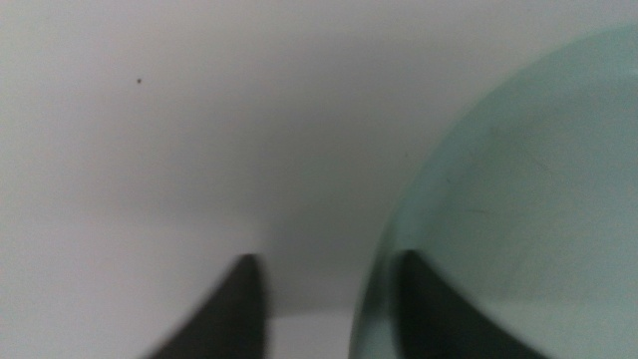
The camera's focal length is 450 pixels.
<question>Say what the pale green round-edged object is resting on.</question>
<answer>a plain whitish surface</answer>
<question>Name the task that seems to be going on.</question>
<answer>gripping a dish by its rim</answer>
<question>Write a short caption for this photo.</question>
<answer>Gripper at the rim of a pale green dish</answer>
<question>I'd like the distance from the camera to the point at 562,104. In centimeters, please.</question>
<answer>12.9 centimetres.</answer>
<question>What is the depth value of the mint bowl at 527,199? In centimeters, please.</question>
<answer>12.5 centimetres.</answer>
